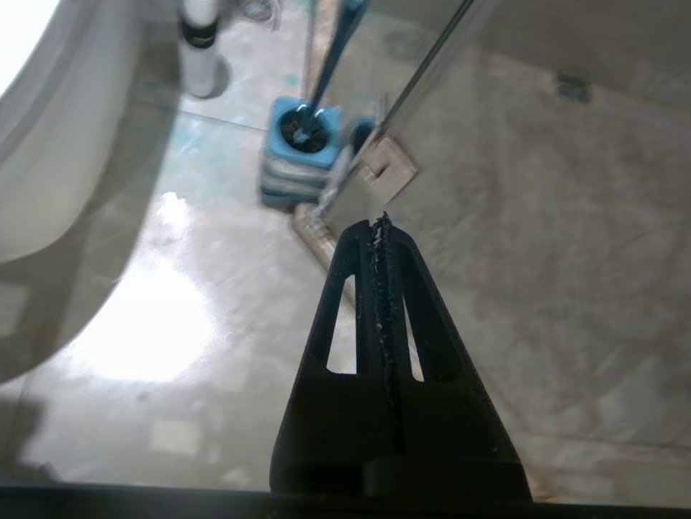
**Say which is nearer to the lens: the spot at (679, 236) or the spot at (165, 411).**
That would be the spot at (165, 411).

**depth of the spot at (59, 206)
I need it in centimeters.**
Somewhere near 63.1 cm.

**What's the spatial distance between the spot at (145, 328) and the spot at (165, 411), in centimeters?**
approx 12.5 cm

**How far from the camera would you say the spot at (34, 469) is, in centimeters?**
Close to 57.9 cm.

